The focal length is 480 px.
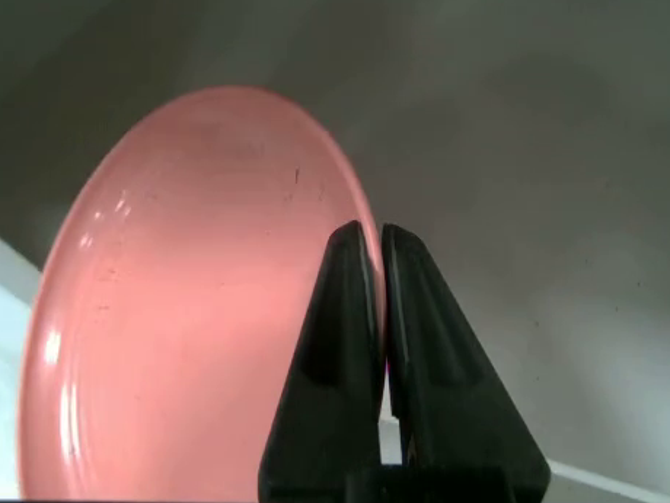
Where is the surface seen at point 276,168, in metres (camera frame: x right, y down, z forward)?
(-0.019, -0.027, 0.154)

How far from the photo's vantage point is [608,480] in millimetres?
207

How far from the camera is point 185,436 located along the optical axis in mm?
161

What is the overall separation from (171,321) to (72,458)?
0.066 metres

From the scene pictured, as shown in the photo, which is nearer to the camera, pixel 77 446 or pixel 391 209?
pixel 77 446

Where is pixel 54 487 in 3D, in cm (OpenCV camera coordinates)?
(-10.3, 8.7, 17.3)

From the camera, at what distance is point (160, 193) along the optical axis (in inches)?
7.18

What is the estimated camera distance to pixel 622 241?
0.278m

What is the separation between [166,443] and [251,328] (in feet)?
0.175

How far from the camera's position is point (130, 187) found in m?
0.186

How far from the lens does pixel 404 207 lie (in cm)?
32.8

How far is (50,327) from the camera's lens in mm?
195

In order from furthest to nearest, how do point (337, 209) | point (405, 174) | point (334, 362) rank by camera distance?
point (405, 174) → point (337, 209) → point (334, 362)

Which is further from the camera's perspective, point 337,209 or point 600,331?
point 600,331

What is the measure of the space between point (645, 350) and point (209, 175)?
0.744 feet

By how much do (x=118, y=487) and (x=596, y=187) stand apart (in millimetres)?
308

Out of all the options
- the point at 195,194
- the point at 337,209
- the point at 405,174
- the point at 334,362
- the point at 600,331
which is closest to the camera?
the point at 334,362

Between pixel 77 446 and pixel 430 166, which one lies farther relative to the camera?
pixel 430 166

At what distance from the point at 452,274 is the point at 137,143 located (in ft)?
0.636

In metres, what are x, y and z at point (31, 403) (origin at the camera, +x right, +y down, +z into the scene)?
(-0.120, 0.060, 0.186)

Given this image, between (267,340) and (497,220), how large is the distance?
0.206 meters

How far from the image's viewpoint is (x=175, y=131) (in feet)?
0.562

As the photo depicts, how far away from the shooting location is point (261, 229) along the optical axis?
0.158m
